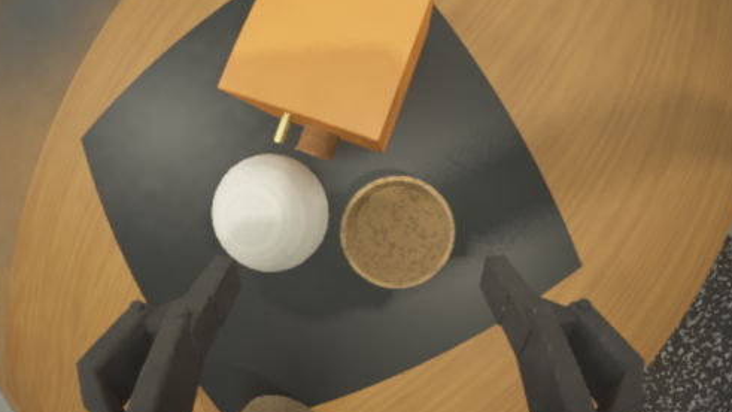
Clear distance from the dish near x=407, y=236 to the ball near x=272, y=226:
0.7 cm
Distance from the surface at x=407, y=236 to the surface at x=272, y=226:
7.7 cm
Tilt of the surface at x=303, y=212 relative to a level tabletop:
52 deg
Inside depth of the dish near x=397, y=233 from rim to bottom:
2.1 cm
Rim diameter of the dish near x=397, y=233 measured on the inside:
5.0 cm
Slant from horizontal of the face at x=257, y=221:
10 deg
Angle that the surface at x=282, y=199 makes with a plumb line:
54 deg
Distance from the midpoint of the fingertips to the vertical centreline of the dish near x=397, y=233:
1.6 cm
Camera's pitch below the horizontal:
83 deg
